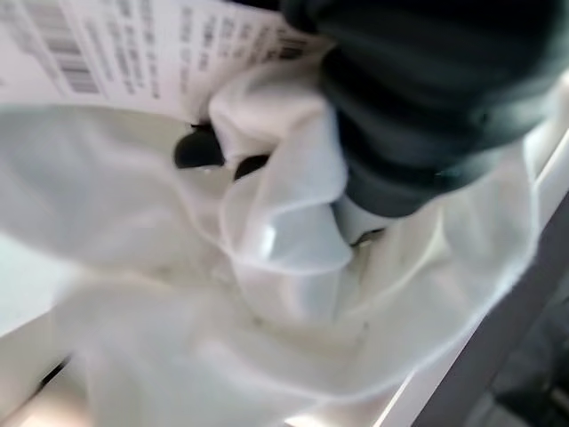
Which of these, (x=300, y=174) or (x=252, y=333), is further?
(x=252, y=333)

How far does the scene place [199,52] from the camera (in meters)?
0.079

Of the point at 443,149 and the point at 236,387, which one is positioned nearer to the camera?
the point at 443,149

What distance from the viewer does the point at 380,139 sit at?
6.7cm

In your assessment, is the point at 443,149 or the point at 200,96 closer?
the point at 443,149

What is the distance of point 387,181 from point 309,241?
0.095 feet

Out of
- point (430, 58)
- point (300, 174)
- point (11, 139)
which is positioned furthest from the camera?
point (11, 139)

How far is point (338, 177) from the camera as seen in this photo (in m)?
0.076

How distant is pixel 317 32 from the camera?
64 mm

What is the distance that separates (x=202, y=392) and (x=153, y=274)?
89mm

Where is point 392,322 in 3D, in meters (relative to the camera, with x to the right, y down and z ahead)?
(0.045, 0.040, 0.121)

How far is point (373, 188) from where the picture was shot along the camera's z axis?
0.250ft

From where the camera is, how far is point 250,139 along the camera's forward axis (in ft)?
0.288

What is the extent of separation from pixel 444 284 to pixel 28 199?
21.8 centimetres

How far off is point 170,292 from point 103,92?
0.421 feet

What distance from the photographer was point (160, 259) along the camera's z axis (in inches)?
7.45

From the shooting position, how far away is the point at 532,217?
9.6 cm

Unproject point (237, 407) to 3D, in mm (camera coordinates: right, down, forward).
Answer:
(-35, 118, 186)

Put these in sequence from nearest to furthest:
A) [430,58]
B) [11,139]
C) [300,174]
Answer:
[430,58]
[300,174]
[11,139]

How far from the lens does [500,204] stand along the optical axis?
101 mm

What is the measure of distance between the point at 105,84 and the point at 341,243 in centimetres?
9.5

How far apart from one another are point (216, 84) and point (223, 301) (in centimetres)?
11.5

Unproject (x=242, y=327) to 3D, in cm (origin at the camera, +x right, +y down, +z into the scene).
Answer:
(-2.5, 5.2, 14.7)
